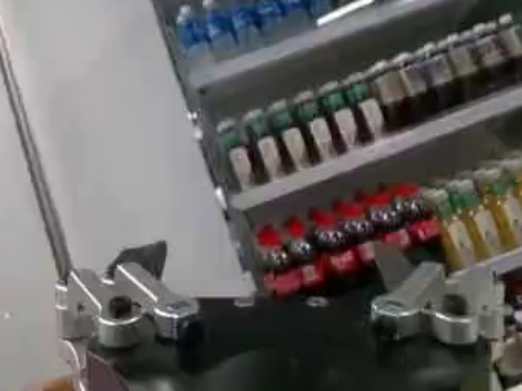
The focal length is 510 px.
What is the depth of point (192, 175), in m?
1.831
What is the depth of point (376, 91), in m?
1.336
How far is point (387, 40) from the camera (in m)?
1.606
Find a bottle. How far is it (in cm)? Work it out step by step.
Location: (234, 143)
Opposite edges: (223, 120), (253, 184)
Size in the image = sqrt((253 - 223)**2 + (184 - 120)**2) = 71 px
Real size ~ 18.3 cm
Distance from the camera = focal length * real size / size in the image = 510 * 18.3 / 71 = 131.5 cm
